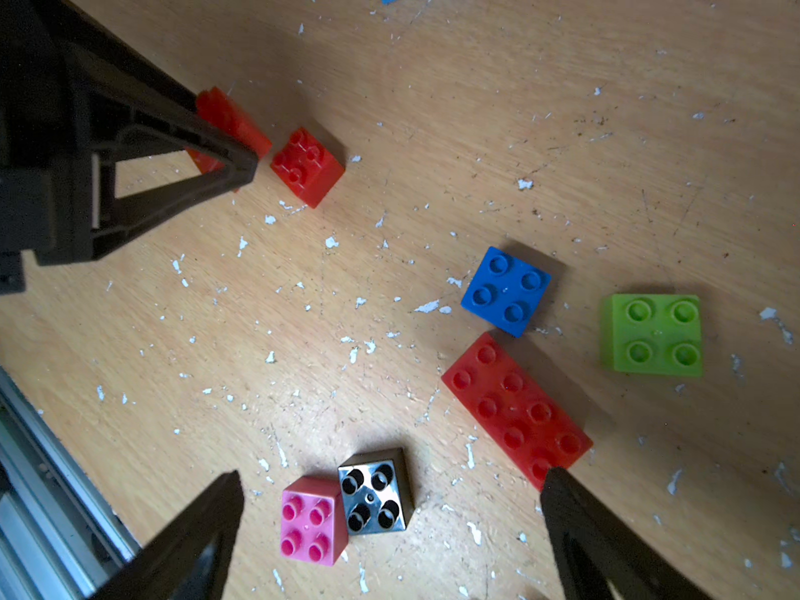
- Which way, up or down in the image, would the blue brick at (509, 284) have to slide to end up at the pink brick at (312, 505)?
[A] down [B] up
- A
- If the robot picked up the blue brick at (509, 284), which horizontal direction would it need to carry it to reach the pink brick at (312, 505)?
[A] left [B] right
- A
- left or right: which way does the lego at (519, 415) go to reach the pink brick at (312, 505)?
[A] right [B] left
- B
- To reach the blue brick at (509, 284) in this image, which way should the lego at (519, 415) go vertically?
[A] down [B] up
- B
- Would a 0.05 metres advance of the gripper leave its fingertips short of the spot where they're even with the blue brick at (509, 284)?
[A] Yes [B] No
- A
